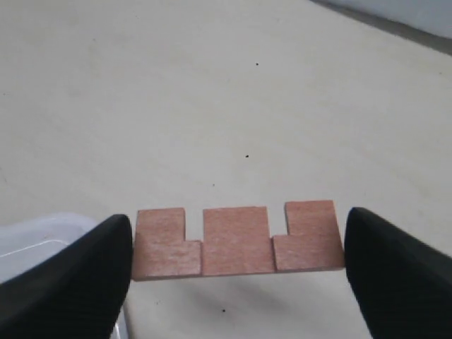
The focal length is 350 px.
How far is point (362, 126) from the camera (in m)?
0.253
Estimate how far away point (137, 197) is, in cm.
21.6
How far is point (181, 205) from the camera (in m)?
0.213
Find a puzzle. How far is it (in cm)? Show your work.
Pixel: (237, 247)
Endpoints: (234, 207), (238, 274)
Apparent span = sqrt((238 - 234)^2 + (274 - 207)^2) = 67 px
Real span: about 2.6 cm
Distance = focal length * real span / apparent span = 350 * 2.6 / 67 = 13.6 cm
